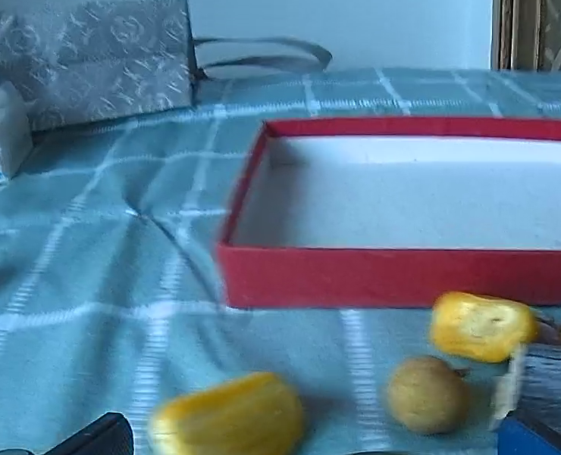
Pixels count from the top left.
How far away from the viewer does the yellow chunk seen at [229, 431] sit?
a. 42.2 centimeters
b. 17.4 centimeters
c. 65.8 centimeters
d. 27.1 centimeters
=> b
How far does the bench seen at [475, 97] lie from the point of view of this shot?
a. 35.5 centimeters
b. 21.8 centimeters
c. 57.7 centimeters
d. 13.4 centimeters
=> c
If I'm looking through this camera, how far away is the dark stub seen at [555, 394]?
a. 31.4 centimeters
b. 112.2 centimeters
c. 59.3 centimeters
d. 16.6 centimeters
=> d
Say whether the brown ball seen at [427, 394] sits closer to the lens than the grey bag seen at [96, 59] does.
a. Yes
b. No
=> a
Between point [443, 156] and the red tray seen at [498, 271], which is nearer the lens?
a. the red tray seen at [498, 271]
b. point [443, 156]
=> a
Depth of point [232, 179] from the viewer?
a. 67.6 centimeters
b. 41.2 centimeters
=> b
